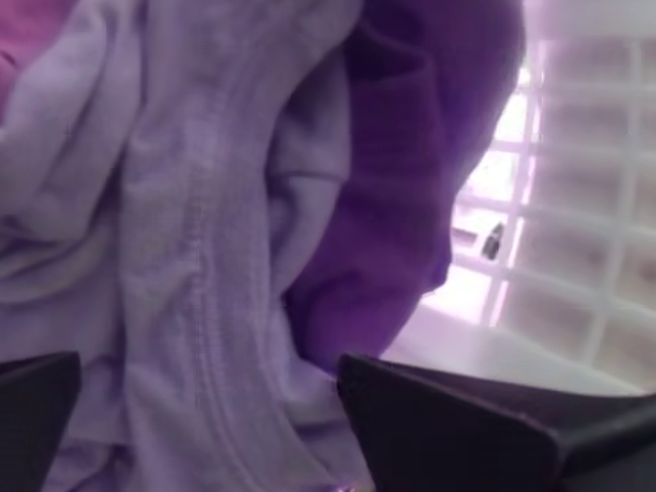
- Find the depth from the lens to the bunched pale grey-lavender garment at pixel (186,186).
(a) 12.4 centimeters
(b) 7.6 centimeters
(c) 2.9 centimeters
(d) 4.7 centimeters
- (b) 7.6 centimeters
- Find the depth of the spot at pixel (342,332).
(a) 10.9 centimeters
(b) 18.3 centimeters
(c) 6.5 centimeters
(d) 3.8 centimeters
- (a) 10.9 centimeters
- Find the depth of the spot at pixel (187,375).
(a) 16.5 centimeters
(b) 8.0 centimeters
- (b) 8.0 centimeters
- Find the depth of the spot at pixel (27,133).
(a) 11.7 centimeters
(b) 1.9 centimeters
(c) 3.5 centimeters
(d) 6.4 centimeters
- (d) 6.4 centimeters
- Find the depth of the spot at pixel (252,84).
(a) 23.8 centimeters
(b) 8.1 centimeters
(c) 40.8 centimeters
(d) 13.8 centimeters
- (b) 8.1 centimeters
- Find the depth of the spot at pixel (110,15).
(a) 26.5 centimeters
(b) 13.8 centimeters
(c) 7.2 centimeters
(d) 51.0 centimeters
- (c) 7.2 centimeters
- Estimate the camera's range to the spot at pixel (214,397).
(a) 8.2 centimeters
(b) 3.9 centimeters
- (a) 8.2 centimeters
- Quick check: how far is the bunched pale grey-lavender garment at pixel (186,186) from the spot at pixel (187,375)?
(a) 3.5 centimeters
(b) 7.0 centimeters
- (a) 3.5 centimeters
